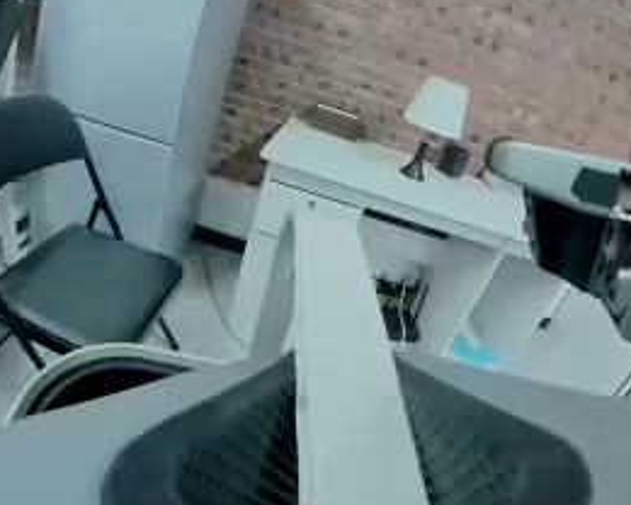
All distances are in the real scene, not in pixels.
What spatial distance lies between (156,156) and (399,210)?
77.0cm

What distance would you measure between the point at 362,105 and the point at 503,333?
1.210 m

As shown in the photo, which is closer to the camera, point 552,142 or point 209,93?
point 209,93

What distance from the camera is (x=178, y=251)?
1.558 m

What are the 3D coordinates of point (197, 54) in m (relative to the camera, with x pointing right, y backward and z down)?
(-0.342, -0.905, -0.545)

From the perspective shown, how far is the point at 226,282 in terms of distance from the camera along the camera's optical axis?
5.429 ft

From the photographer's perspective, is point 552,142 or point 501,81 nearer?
point 501,81

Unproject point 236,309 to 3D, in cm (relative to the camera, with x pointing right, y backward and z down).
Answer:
(-29.8, -139.8, 22.0)

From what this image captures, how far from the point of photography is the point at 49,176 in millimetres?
1073

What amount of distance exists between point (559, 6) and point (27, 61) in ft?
7.623

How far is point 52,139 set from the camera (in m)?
0.798

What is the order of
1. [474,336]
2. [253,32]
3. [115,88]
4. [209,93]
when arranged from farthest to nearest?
1. [474,336]
2. [253,32]
3. [209,93]
4. [115,88]

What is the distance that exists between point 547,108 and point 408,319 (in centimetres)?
121.0

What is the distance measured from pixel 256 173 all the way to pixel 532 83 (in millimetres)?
1368

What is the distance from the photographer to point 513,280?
1534mm

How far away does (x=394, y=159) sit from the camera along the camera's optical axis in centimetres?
143.0

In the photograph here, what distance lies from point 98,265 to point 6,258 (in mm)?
728

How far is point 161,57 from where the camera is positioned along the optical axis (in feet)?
2.835

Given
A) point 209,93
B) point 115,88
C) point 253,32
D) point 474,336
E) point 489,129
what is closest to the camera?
point 115,88

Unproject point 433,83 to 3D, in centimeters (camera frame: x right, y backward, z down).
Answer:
(39.2, -107.8, -55.0)

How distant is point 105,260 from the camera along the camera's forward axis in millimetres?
936

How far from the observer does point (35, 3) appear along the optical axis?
3.419ft

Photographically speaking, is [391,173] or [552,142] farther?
[552,142]
